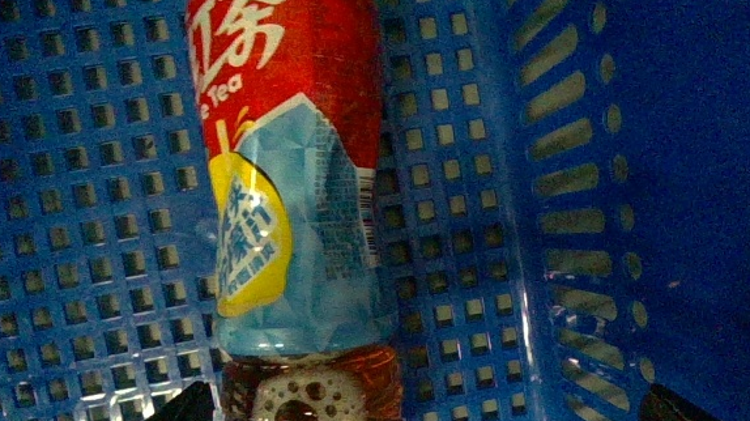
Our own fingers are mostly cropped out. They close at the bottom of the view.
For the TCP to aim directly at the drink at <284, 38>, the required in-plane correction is 0.035 m left and 0.057 m up.
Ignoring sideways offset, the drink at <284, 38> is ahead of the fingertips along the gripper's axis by 0.087 m.
